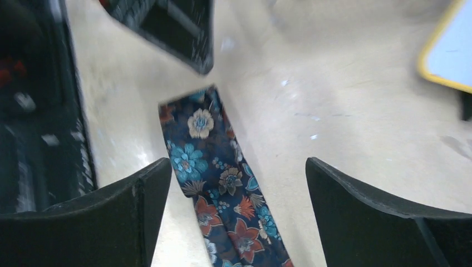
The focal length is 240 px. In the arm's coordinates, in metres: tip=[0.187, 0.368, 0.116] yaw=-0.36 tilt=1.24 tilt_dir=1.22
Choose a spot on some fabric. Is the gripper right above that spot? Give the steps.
Fabric: pixel (214, 172)
Going straight down, the gripper lands at: (241, 180)
Offset right in the image ≈ -0.021 m
Offset up in the image ≈ 0.003 m
Image right, in the arm's axes = (cos(yaw), sin(yaw)) = (cos(-0.36), sin(-0.36)) = (0.936, -0.352)
Image up, in the arm's axes = (-sin(yaw), cos(yaw)) = (0.352, 0.936)
Move = offset right × image right + offset up × image up = -0.021 × (0.936, -0.352) + 0.003 × (0.352, 0.936) = (-0.019, 0.010) m
Goal = tip + move = (0.187, 0.368) + (-0.019, 0.010) = (0.168, 0.378) m
Distance to move = √((-0.019)² + 0.010²) = 0.021 m
Lined up (within 0.02 m)? 0.021 ≥ 0.02, so no
